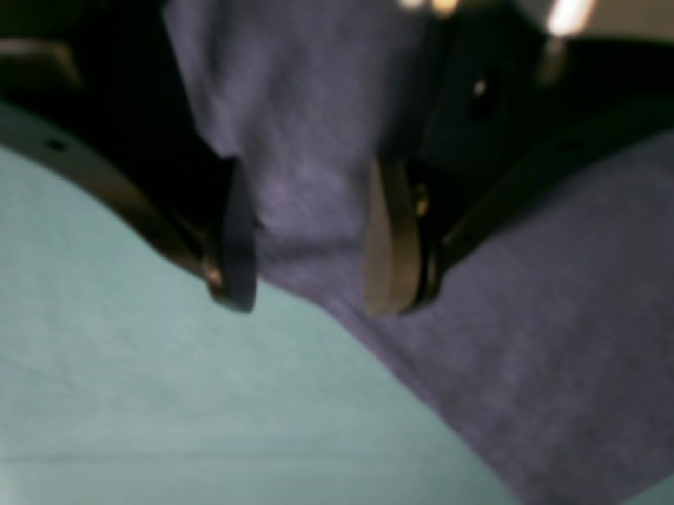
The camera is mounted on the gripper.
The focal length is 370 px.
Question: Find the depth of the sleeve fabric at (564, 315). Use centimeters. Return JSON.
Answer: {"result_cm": 15.6}

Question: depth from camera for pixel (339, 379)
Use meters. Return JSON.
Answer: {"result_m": 0.175}

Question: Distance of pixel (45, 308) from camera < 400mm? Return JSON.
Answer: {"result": true}

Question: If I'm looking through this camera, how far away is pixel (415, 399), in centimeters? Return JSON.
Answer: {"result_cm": 17.1}

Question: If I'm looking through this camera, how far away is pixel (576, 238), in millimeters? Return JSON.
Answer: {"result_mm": 153}

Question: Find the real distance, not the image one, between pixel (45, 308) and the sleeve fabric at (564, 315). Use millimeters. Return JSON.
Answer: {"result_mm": 249}

